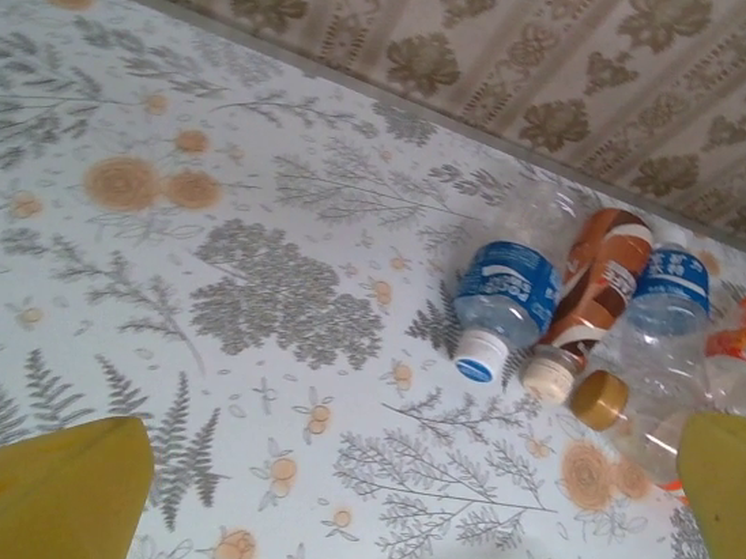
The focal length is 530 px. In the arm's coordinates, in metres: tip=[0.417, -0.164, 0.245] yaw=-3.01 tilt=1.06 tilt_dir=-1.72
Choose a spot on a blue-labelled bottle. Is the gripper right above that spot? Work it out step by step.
Blue-labelled bottle: at (505, 299)
Where the gripper would land: (220, 521)
Offset right in the image ≈ 0.147 m
Offset up in the image ≈ 0.126 m
Image right, in the arm's axes = (cos(yaw), sin(yaw)) = (cos(-3.01), sin(-3.01)) = (-0.991, -0.131)
Image up, in the arm's axes = (-sin(yaw), cos(yaw)) = (0.131, -0.991)
Move = offset right · image right + offset up · image up = 0.147 · (-0.991, -0.131) + 0.126 · (0.131, -0.991) = (-0.129, -0.144) m
Goal = tip + move = (0.417, -0.164) + (-0.129, -0.144) = (0.288, -0.308) m
Distance to move = √((-0.129)² + (-0.144)²) = 0.193 m
Lined up (within 0.02 m)? 0.193 ≥ 0.02, so no
